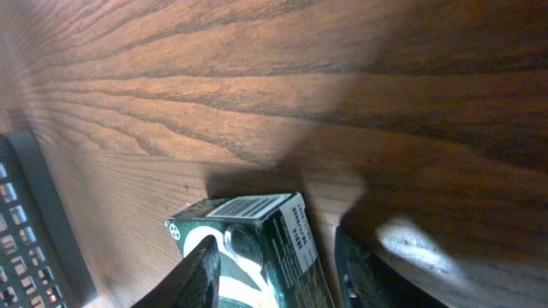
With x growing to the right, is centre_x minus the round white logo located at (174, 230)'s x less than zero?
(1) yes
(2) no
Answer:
(2) no
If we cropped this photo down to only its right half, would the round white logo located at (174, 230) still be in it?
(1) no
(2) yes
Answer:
(1) no
